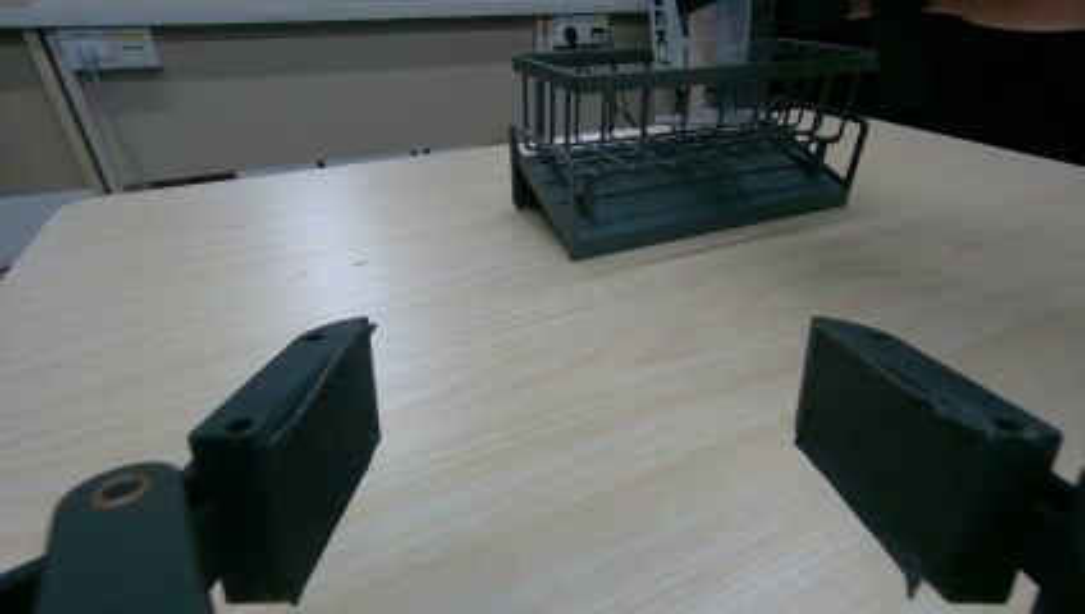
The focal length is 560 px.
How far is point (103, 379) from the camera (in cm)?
24.4
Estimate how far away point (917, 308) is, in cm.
30.5
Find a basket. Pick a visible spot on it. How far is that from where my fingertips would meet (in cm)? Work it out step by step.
Where the fingertips would meet: at (590, 344), depth ≈ 11.4 cm
Basket: at (643, 172), depth ≈ 39.9 cm
Ahead = object depth - fingertip depth = 39.9 - 11.4 = 28.5 cm
Right of the fingertips ≈ 6.3 cm
Down from the fingertips ≈ -10.4 cm
Distance = √(ahead² + right² + down²) = √(28.5² + 6.3² + (-10.4)²) = 31.0 cm
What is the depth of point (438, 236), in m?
0.39
